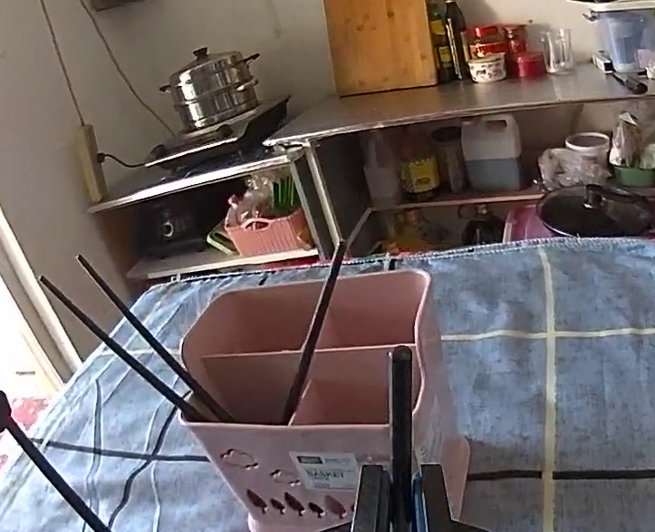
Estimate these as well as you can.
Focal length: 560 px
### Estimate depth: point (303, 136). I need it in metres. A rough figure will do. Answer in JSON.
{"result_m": 1.3}

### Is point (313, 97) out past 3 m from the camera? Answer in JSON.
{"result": false}

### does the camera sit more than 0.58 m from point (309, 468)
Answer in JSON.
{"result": false}

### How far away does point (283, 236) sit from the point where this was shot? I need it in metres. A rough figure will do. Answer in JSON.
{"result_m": 1.5}

